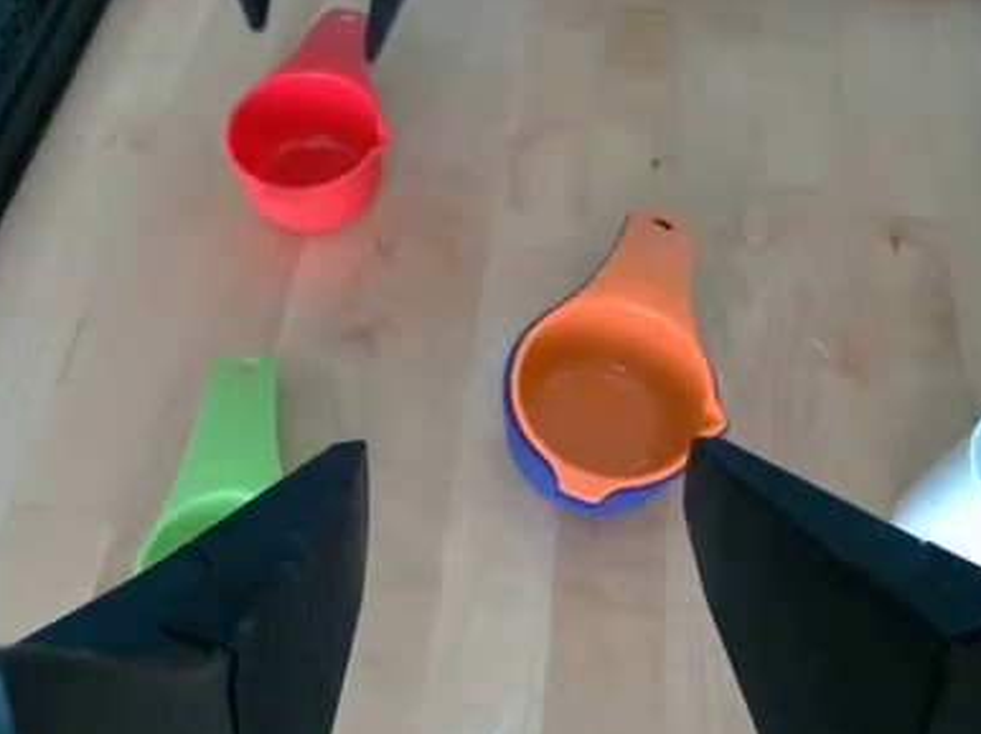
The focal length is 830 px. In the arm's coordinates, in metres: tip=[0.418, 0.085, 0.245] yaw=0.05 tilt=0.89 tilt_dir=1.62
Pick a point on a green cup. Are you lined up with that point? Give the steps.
Green cup: at (235, 455)
Going straight down, the gripper lands at: (494, 709)
Error right in the picture ≈ -0.106 m
Error up in the picture ≈ 0.090 m
Picture right, in the arm's axes = (cos(yaw), sin(yaw)) = (cos(0.05), sin(0.05)) = (0.999, 0.050)
Picture up, in the arm's axes = (-sin(yaw), cos(yaw)) = (-0.050, 0.999)
Move = error right × picture right + error up × picture up = -0.106 × (0.999, 0.050) + 0.090 × (-0.050, 0.999) = (-0.110, 0.085) m
New position = tip + move = (0.418, 0.085) + (-0.110, 0.085) = (0.308, 0.170) m
Length of the move = √((-0.110)² + 0.085²) = 0.139 m
Lined up (within 0.02 m)? 0.139 ≥ 0.02, so no
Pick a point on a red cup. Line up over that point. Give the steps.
Red cup: at (306, 135)
Going straight down, the gripper lands at: (494, 709)
Error right in the picture ≈ -0.096 m
Error up in the picture ≈ 0.269 m
Picture right, in the arm's axes = (cos(yaw), sin(yaw)) = (cos(0.05), sin(0.05)) = (0.999, 0.050)
Picture up, in the arm's axes = (-sin(yaw), cos(yaw)) = (-0.050, 0.999)
Move = error right × picture right + error up × picture up = -0.096 × (0.999, 0.050) + 0.269 × (-0.050, 0.999) = (-0.109, 0.264) m
New position = tip + move = (0.418, 0.085) + (-0.109, 0.264) = (0.309, 0.349) m
Length of the move = √((-0.109)² + 0.264²) = 0.286 m
Lined up already (within 0.02 m)? 0.286 ≥ 0.02, so no
